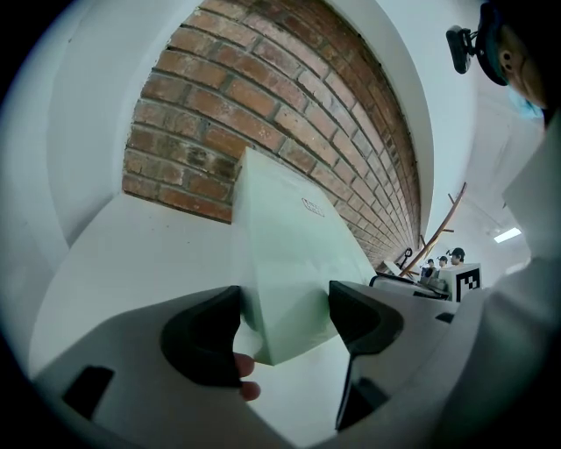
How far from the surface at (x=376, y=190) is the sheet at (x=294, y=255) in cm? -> 65 centimetres.
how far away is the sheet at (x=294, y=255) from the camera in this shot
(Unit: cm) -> 10 centimetres.
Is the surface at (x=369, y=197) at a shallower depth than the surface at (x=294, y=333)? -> No.
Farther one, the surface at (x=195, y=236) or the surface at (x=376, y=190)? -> The surface at (x=376, y=190).
